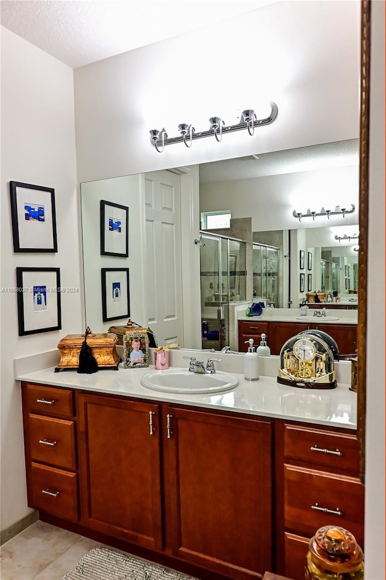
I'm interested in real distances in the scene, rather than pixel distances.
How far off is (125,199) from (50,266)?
2.13 ft

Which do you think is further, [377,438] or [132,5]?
[132,5]

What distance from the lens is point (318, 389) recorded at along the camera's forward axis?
190cm

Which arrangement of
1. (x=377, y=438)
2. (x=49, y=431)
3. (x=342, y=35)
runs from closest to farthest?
(x=377, y=438) → (x=342, y=35) → (x=49, y=431)

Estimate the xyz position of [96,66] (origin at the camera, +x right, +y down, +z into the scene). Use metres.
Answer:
(-0.63, -1.47, 2.61)

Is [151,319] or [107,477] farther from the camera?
[151,319]

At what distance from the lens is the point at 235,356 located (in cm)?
226

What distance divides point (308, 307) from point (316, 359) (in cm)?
31

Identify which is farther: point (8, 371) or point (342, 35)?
point (8, 371)

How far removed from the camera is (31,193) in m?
2.40

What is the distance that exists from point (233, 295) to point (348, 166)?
90 centimetres

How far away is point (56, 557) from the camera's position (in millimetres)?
2086

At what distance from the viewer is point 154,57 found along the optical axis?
2408 mm

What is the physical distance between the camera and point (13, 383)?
231 cm

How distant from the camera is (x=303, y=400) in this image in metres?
1.76

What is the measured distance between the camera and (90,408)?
2.09 meters

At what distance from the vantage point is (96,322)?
107 inches

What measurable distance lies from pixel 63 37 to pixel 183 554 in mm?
2853

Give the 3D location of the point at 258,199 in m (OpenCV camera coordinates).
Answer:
(0.37, -0.51, 2.22)

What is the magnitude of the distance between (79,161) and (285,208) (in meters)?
1.47

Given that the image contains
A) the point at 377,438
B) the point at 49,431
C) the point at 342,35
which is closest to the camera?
the point at 377,438

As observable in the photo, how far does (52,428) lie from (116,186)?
154 cm

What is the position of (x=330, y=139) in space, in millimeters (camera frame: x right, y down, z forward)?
(677, -739, 1956)
